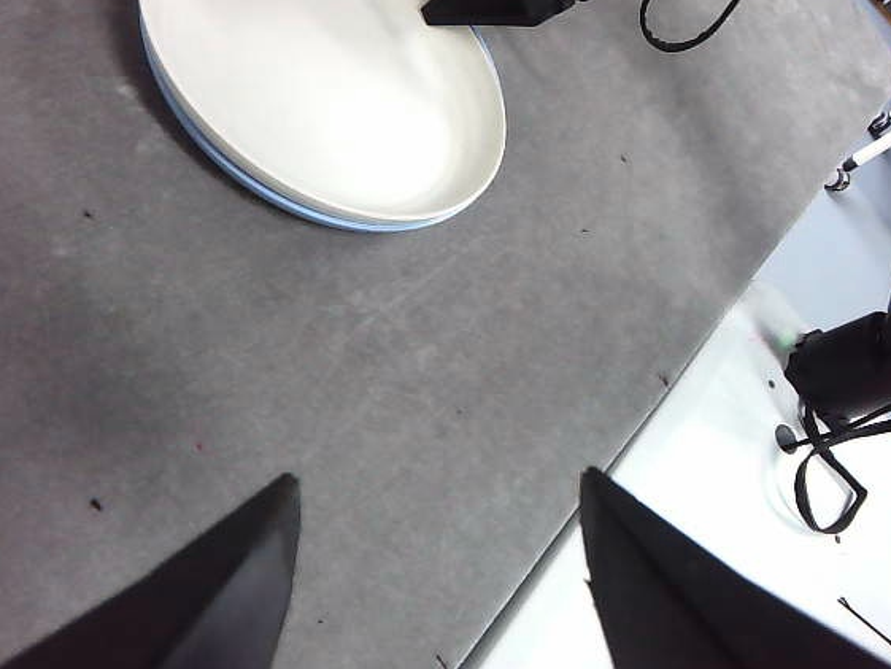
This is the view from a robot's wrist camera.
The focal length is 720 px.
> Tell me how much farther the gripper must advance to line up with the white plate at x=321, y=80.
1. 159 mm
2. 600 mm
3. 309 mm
3
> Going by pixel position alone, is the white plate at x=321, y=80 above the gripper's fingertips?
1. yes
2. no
1
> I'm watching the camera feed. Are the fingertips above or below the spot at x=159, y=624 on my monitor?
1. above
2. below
1
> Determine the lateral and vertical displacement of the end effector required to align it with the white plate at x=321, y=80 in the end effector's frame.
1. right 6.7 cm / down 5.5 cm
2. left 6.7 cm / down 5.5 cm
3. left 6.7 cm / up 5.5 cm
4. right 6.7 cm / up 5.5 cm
3
